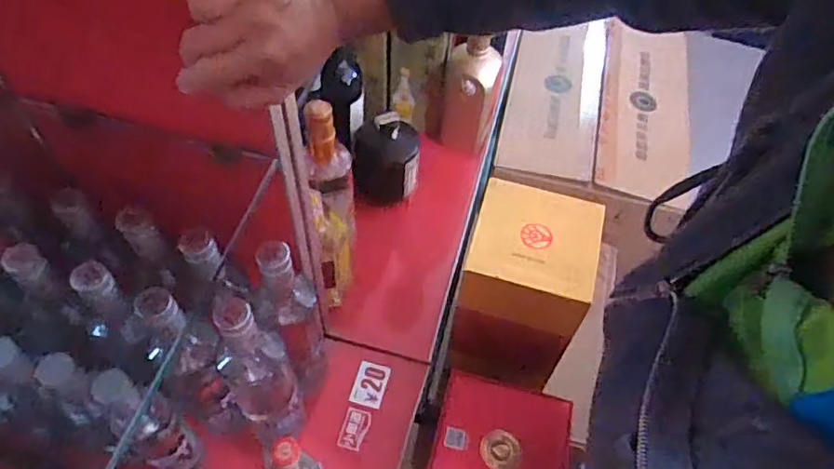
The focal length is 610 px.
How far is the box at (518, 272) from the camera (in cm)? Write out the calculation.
Edge pixels: (549, 190), (501, 381)
Real size: about 24.6 cm
Size in pixels = sqrt((549 - 501)^2 + (381 - 190)^2) = 197 px
Distance from the camera = focal length * real size / size in pixels = 610 * 24.6 / 197 = 76.2 cm
